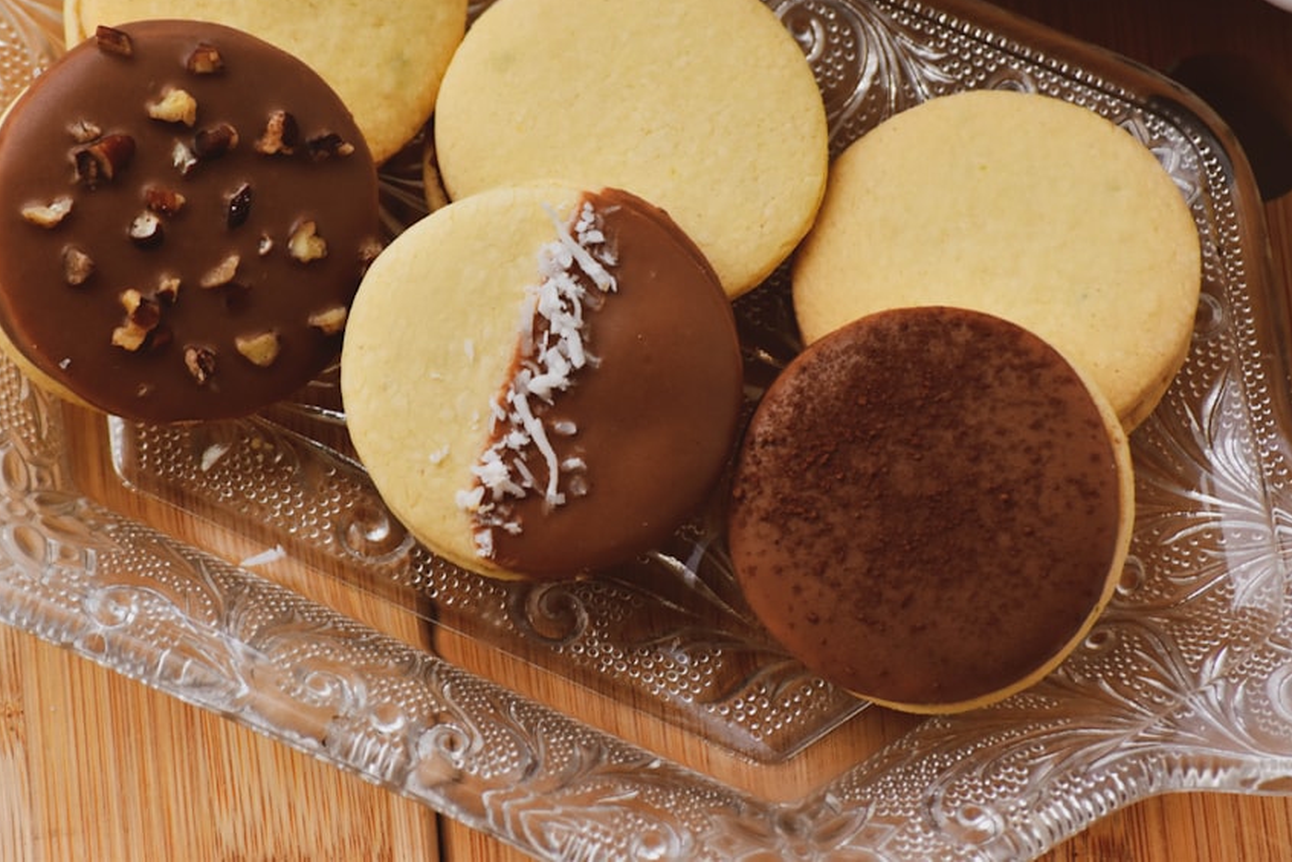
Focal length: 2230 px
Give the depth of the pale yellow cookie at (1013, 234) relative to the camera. 12.8 inches
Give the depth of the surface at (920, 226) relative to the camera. 12.9 inches
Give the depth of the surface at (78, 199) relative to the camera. 12.3 inches
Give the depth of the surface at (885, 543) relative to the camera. 12.4 inches
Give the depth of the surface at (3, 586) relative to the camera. 12.7 inches
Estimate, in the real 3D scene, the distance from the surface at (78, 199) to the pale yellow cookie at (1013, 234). 5.3 inches
